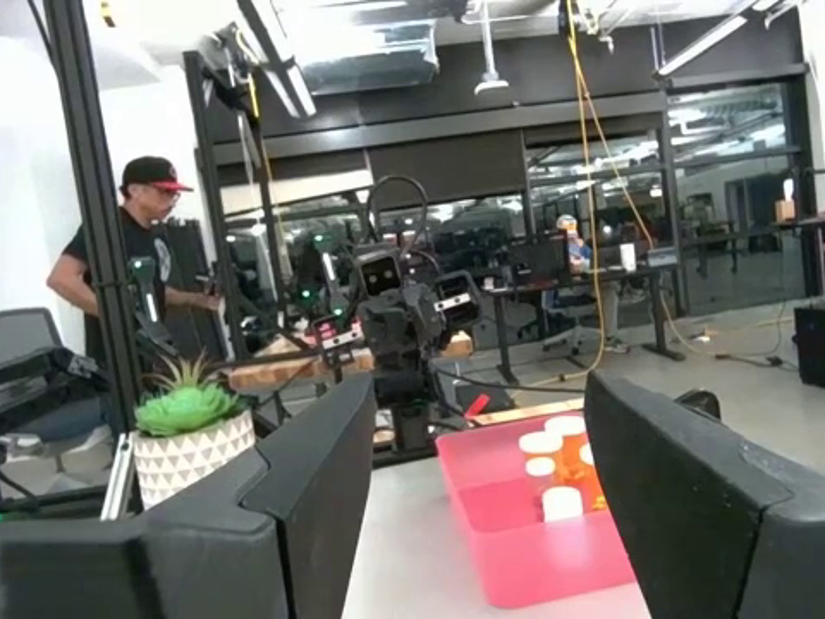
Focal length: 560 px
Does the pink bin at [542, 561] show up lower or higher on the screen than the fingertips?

lower

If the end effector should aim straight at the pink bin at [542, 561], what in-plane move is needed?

66mm right, 274mm down

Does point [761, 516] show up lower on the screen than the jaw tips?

yes

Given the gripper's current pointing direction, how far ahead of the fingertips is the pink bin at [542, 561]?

231mm

